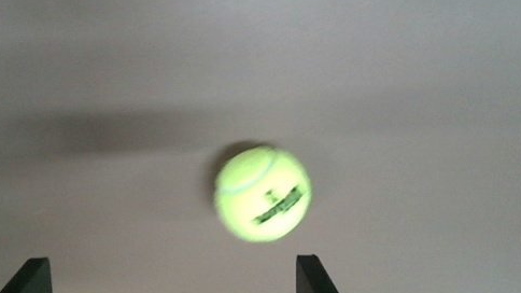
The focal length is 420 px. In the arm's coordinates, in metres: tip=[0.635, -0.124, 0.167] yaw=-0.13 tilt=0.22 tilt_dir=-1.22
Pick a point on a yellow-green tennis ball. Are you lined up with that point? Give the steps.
Yellow-green tennis ball: pixel (262, 196)
Spot straight below the gripper: (162, 125)
Offset right in the image ≈ 0.064 m
Offset up in the image ≈ -0.036 m
Image right, in the arm's axes = (cos(yaw), sin(yaw)) = (cos(-0.13), sin(-0.13)) = (0.992, -0.130)
Image up, in the arm's axes = (-sin(yaw), cos(yaw)) = (0.130, 0.992)
Move = offset right × image right + offset up × image up = 0.064 × (0.992, -0.130) + (-0.036) × (0.130, 0.992) = (0.059, -0.044) m
Target = tip + move = (0.635, -0.124) + (0.059, -0.044) = (0.694, -0.168) m
Distance to move = √(0.059² + (-0.044)²) = 0.074 m
Lined up (within 0.02 m)? 0.074 ≥ 0.02, so no
